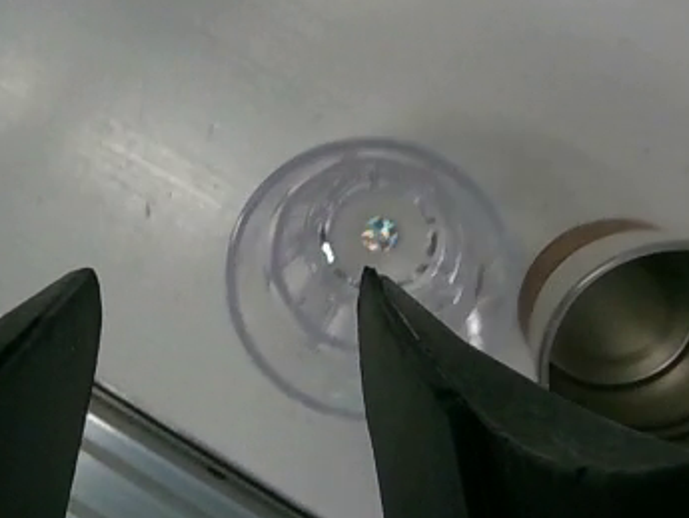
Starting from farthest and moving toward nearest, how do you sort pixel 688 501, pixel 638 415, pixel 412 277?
pixel 412 277, pixel 638 415, pixel 688 501

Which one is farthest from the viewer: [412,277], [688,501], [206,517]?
[206,517]

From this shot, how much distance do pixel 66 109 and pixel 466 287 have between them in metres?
0.179

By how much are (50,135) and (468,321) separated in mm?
188

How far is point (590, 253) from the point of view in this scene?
10.02 inches

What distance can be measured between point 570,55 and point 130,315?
0.205 m

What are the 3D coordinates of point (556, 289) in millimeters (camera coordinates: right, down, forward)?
(65, 9, 254)

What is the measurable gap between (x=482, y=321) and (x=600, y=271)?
0.301 feet

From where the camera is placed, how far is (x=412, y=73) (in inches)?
11.93

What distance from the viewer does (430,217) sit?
0.313 m

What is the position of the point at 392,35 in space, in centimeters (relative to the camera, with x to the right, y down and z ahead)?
(1.8, -8.6, 30.1)

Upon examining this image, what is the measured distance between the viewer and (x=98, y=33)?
1.013 feet

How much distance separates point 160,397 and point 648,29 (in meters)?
0.242

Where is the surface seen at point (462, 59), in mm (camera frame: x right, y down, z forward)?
(44, -76, 301)

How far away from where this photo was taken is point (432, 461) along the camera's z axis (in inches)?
3.67

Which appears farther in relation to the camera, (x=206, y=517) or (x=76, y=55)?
(x=206, y=517)

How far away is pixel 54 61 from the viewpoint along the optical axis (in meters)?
0.312

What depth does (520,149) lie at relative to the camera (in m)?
0.305

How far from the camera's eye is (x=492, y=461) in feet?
0.238

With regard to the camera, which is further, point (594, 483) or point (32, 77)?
point (32, 77)

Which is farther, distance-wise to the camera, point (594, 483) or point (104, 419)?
point (104, 419)

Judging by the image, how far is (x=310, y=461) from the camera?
13.25 inches

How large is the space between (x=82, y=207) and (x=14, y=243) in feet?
0.119
